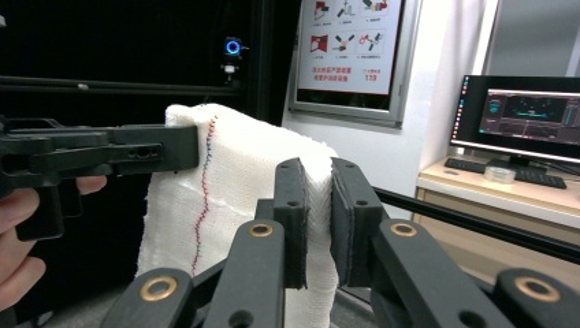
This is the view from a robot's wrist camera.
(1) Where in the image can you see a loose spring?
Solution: I can't find the loose spring in this picture.
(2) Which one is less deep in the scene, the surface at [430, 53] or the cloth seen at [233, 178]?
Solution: The cloth seen at [233, 178] is closer.
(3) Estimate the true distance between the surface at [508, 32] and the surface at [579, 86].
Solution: About 0.48 m.
